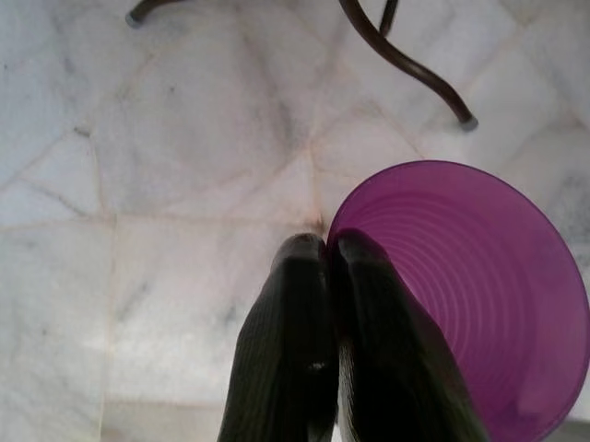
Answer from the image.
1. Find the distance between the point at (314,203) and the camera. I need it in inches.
Around 26.0 inches
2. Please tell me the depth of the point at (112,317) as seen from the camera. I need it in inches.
Around 25.6 inches
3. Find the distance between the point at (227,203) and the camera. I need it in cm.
Around 66.2 centimetres
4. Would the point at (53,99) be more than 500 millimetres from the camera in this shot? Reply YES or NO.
YES
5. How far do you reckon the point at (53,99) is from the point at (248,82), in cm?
Around 36.6 centimetres
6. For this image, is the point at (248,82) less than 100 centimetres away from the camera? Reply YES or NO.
YES
